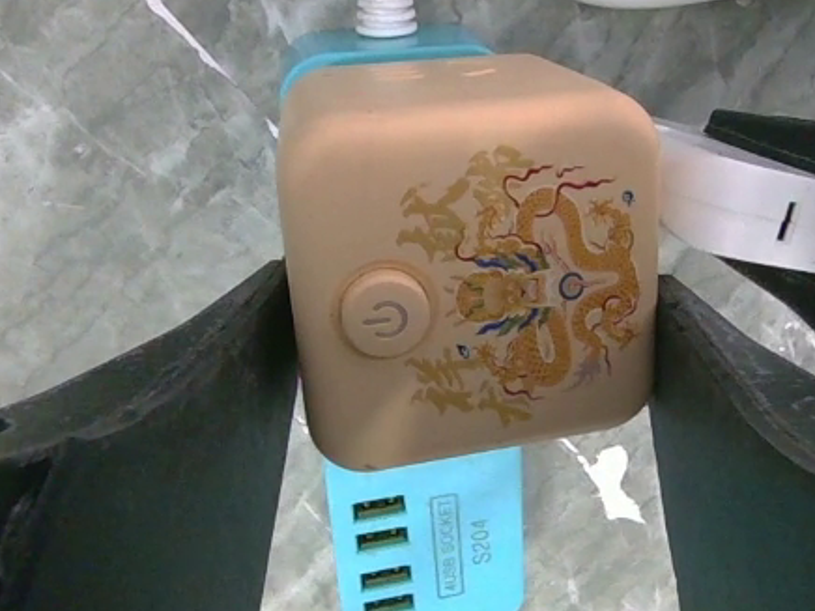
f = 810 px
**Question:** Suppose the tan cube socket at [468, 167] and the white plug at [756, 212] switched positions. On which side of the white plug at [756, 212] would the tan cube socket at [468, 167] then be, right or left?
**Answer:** Right

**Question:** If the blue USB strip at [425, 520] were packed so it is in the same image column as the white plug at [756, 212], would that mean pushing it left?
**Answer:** No

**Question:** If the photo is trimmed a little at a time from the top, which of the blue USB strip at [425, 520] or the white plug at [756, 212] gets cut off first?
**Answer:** The white plug

